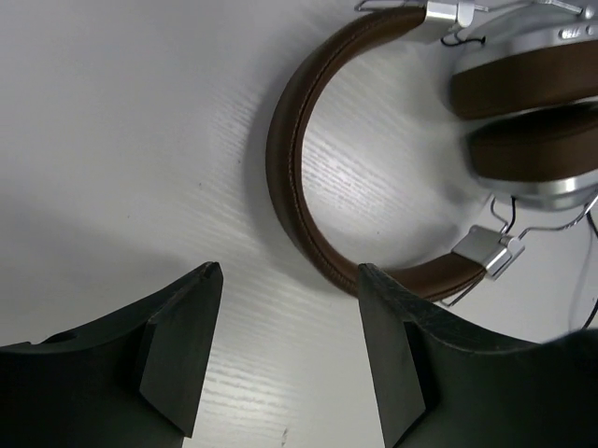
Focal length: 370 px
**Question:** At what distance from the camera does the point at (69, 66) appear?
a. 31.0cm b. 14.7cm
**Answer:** b

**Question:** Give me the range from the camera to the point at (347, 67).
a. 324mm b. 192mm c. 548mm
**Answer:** b

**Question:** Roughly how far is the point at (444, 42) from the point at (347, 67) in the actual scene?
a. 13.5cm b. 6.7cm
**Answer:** b

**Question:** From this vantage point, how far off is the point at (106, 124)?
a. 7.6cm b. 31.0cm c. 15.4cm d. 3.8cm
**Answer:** c

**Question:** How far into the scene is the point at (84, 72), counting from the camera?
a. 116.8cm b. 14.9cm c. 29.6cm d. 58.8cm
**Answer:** b

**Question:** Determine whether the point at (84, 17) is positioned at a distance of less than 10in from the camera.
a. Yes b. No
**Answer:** a

